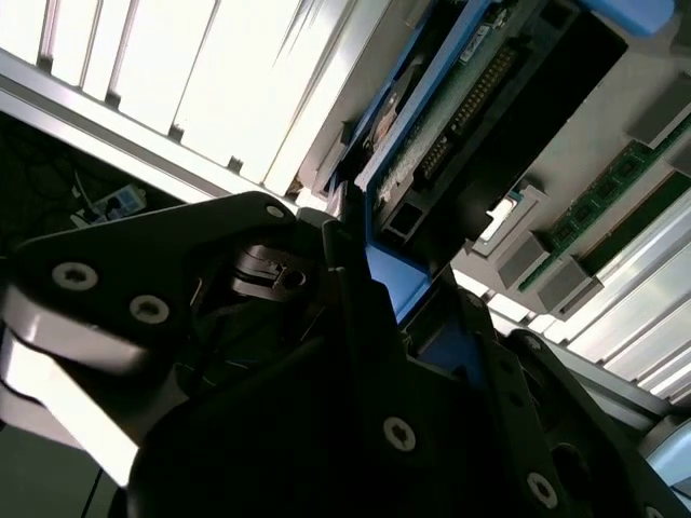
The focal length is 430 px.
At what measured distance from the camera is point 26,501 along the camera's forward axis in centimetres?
121.6

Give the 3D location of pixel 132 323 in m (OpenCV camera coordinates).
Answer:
(-0.032, 0.010, 0.065)

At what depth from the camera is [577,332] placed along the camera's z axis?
1.072 feet

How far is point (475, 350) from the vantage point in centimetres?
10.2

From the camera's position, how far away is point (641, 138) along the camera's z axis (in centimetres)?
22.6

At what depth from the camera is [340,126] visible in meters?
0.247

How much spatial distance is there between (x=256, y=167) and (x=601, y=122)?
0.202m

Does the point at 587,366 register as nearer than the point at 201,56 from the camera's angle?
No

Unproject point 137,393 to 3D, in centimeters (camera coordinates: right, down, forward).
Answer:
(-3.2, 2.1, 6.6)

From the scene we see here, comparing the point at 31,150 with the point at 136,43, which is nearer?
the point at 136,43

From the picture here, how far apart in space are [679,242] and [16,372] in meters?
0.352

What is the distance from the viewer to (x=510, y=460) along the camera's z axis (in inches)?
2.82

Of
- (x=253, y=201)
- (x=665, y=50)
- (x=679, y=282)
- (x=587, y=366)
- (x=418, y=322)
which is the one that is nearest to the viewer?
(x=253, y=201)

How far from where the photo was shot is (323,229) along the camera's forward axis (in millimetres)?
117

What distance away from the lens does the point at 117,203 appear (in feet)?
3.878

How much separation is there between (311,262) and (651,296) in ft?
0.995

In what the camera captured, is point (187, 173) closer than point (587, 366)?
Yes

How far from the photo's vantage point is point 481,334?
0.354 ft

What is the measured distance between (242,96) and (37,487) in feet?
4.884

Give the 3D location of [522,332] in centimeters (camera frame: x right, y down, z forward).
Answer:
(5.3, 2.3, 12.7)

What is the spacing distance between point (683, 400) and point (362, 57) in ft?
1.249

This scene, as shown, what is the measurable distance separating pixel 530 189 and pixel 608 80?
0.067m

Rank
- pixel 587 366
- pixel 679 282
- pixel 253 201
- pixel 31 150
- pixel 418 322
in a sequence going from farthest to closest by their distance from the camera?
pixel 31 150, pixel 587 366, pixel 679 282, pixel 418 322, pixel 253 201
